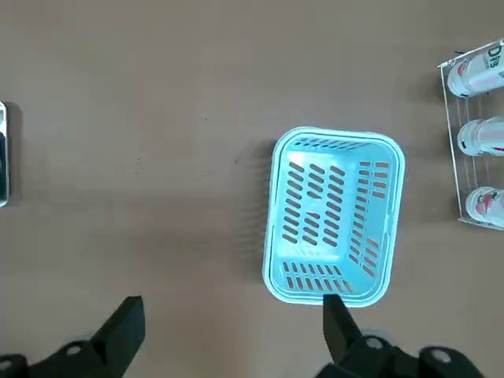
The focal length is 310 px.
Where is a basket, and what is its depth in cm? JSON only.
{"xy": [335, 217], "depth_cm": 60.7}
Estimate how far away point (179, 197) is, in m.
0.61
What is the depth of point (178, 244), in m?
0.62
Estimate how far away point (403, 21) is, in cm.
58.3
